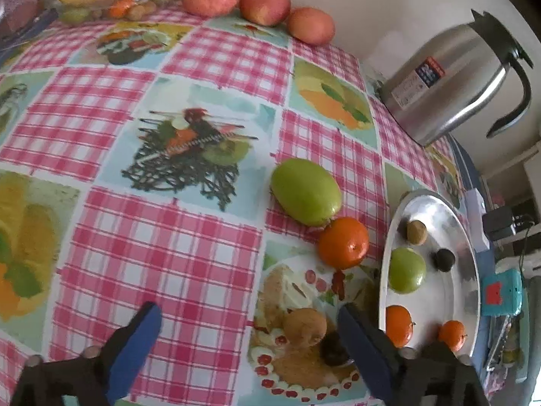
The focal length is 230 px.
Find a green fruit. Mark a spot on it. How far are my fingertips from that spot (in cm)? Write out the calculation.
Where the fingertips would meet: pixel (247, 298), depth ≈ 13.1 cm
Green fruit: pixel (308, 193), depth ≈ 13.8 cm
Forward = object depth − fingertip depth = 13.8 − 13.1 = 0.7 cm
Right of the fingertips ≈ 3.7 cm
Down from the fingertips ≈ -6.1 cm
Straight-line distance = √(forward² + right² + down²) = √(0.7² + 3.7² + (-6.1)²) = 7.2 cm
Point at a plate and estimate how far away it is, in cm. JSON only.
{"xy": [446, 296], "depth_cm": 21.0}
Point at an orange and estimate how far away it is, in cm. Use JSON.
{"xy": [344, 239], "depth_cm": 14.2}
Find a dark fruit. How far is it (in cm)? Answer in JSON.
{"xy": [444, 258], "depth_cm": 20.1}
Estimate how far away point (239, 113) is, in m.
0.180
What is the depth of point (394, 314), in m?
0.146
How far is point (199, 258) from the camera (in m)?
0.143
